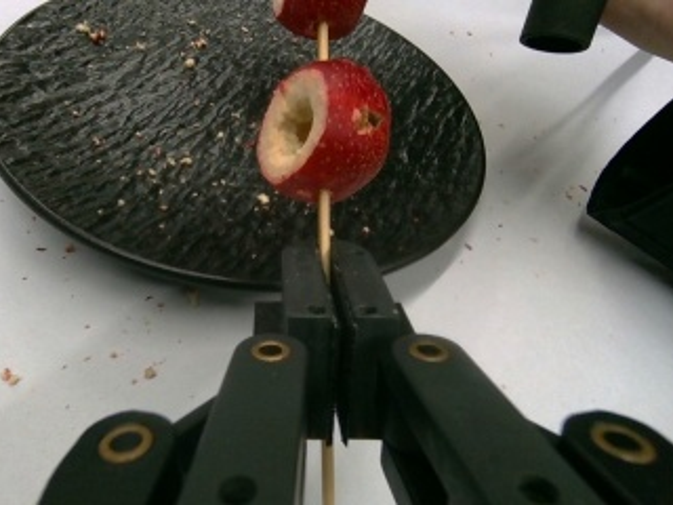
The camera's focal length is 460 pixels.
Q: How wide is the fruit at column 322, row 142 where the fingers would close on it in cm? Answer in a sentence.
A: The fruit at column 322, row 142 is roughly 2.7 cm across.
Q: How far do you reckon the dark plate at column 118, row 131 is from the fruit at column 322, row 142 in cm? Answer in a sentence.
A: Going straight from the dark plate at column 118, row 131 to the fruit at column 322, row 142 covers 12.1 cm.
